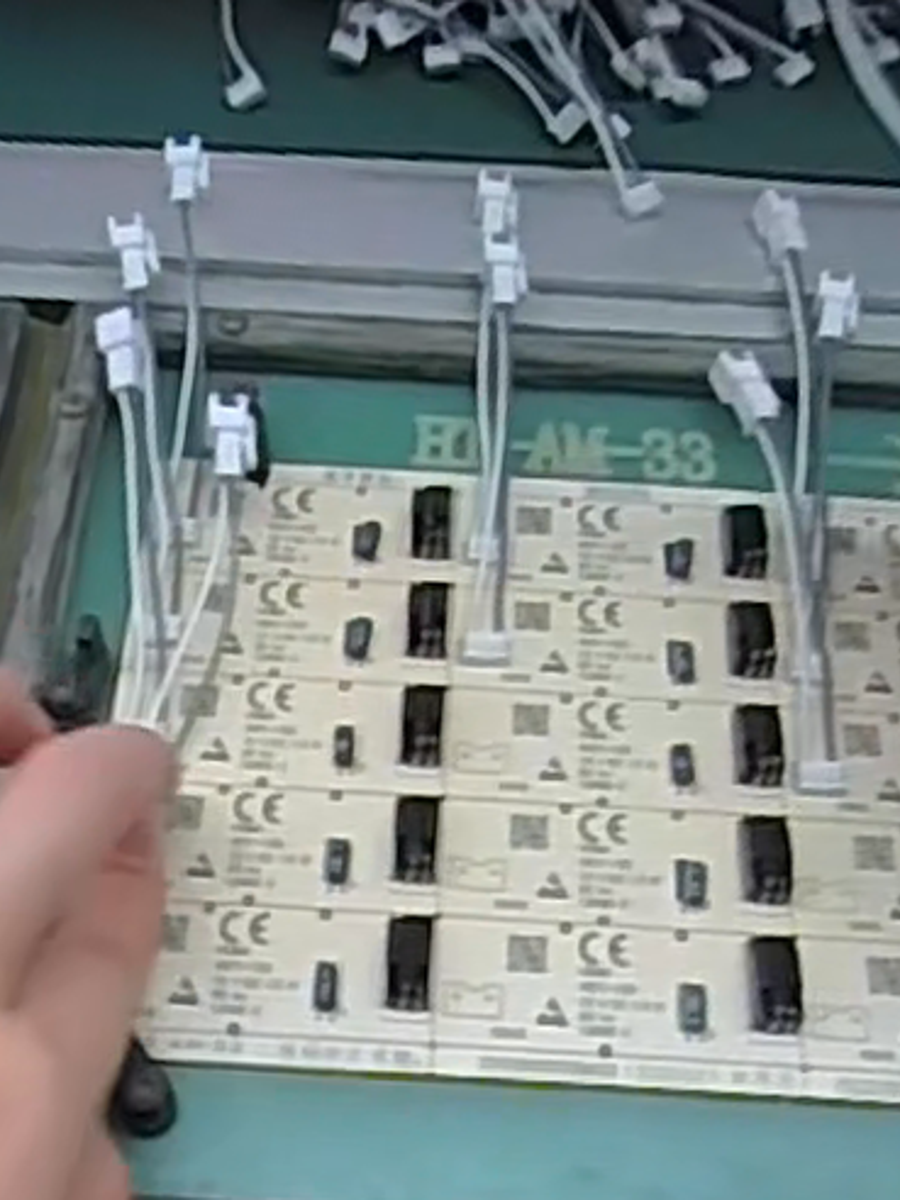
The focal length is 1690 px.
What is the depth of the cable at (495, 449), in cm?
36.0
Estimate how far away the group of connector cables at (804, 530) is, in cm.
35.5
